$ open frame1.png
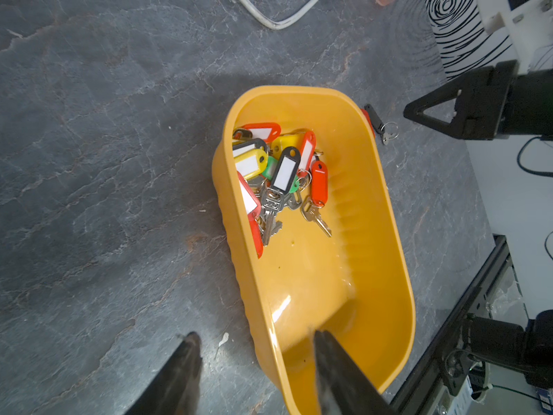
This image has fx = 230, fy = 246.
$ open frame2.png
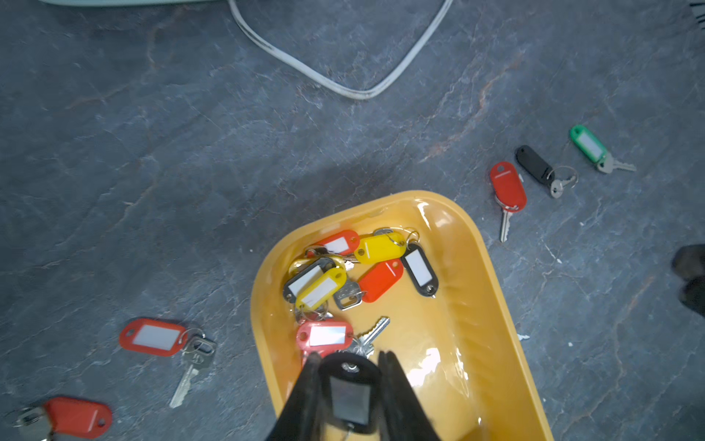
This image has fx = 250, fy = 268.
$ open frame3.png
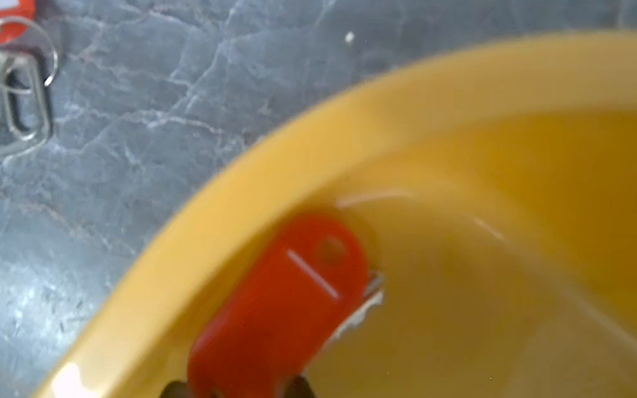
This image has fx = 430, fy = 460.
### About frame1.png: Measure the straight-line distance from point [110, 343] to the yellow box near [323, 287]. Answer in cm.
About 19.9 cm.

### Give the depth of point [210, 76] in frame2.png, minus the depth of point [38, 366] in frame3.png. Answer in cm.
12.4 cm.

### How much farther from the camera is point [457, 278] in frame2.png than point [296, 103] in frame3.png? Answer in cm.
10.9 cm.

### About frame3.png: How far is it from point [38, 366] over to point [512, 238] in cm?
About 11.6 cm.

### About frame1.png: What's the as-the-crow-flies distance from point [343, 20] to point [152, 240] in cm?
About 38.6 cm.

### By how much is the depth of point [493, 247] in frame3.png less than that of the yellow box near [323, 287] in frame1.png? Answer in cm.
15.5 cm.

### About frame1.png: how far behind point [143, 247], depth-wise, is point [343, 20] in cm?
About 18.4 cm.

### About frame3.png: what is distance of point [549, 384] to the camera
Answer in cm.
About 11.1 cm.

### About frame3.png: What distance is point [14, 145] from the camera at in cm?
About 9.6 cm.

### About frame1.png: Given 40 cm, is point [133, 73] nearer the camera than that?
Yes.

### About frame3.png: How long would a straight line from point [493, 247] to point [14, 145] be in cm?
About 11.6 cm.

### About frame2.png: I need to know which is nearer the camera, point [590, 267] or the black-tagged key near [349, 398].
The black-tagged key near [349, 398].

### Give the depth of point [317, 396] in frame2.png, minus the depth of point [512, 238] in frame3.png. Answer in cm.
-2.9 cm.

